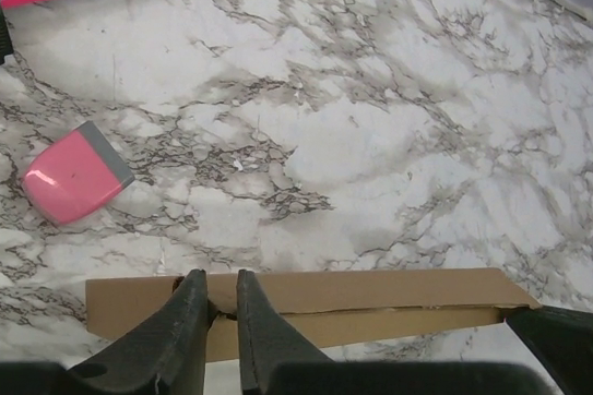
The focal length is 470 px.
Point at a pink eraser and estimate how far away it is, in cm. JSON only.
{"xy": [79, 174], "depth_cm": 26.1}
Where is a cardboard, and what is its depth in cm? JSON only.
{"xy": [345, 307], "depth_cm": 18.7}
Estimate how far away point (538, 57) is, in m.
0.604
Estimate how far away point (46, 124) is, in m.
0.276
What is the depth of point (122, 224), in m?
0.292
